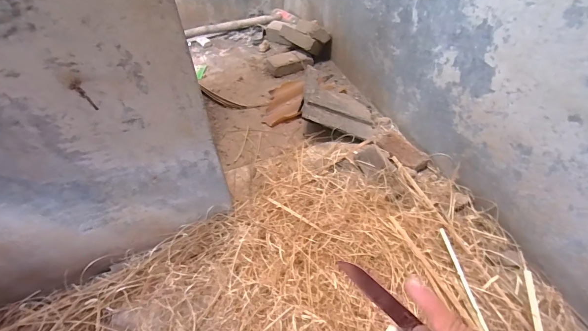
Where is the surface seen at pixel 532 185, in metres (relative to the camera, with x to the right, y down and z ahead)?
(0.590, 0.050, 0.785)

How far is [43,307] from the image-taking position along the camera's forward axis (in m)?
0.803

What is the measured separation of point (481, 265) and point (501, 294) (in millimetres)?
77

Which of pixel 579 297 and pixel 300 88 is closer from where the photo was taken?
pixel 579 297

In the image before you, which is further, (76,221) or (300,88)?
(300,88)

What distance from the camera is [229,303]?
0.792 meters

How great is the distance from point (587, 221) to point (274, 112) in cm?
101.6

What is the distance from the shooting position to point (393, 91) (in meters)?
1.212

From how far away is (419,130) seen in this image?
1.107m

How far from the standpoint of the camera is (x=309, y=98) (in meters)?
1.216

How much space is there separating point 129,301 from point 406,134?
1.055 m

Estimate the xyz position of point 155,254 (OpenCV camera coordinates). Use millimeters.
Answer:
(-365, 234, 844)

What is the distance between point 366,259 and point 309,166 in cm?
37.7

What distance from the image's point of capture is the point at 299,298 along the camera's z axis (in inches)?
31.31

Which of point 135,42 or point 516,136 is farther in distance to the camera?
point 516,136

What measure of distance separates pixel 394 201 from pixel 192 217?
589 millimetres

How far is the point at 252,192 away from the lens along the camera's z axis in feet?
3.299

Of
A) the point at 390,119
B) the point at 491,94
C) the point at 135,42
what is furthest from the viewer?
the point at 390,119

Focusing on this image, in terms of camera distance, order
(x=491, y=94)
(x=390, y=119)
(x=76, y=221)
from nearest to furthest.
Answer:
(x=76, y=221) → (x=491, y=94) → (x=390, y=119)

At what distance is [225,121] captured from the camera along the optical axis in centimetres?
130.1

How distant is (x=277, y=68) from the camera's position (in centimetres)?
149.6

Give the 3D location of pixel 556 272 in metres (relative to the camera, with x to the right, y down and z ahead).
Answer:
(0.655, 0.267, 0.792)

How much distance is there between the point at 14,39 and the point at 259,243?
0.641 meters
